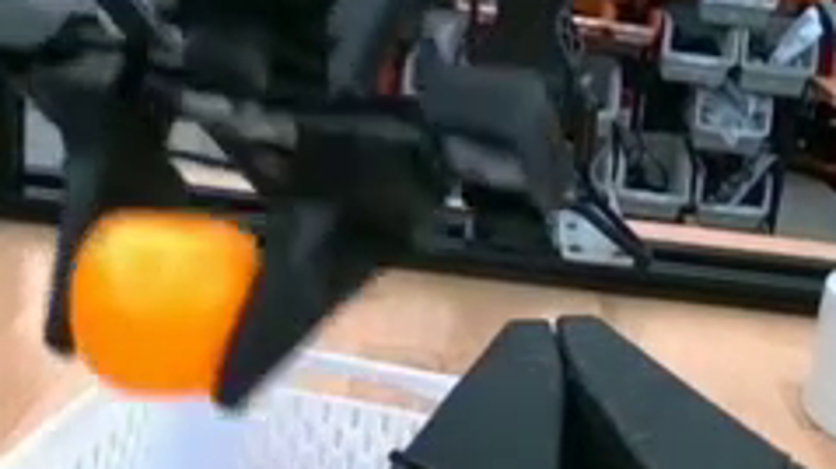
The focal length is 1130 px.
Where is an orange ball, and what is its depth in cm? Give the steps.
Position in the image: (166, 264)
Edges: (124, 390), (183, 214)
Apparent span = sqrt((183 - 124)**2 + (390 - 214)**2) = 186 px
True span ~ 4.8 cm
Depth = focal length * true span / apparent span = 1130 * 4.8 / 186 = 29.2 cm
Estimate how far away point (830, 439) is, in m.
0.573
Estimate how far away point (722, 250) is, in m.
0.818
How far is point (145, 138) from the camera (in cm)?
34.0
